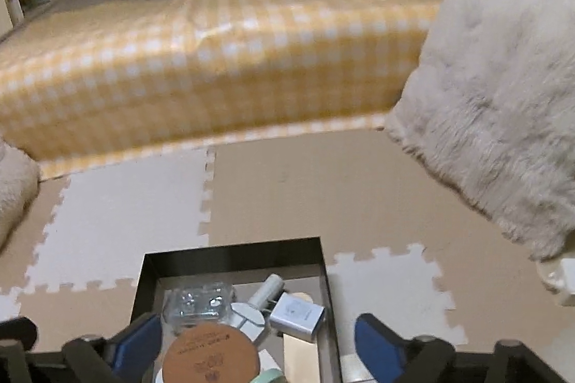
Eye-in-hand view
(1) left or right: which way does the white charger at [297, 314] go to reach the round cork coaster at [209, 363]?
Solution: left
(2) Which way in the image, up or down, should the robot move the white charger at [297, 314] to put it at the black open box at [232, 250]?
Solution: up
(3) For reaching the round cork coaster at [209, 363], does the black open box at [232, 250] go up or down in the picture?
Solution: down
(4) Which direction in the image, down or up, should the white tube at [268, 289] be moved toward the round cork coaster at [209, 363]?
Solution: down
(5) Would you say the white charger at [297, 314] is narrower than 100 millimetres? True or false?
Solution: true
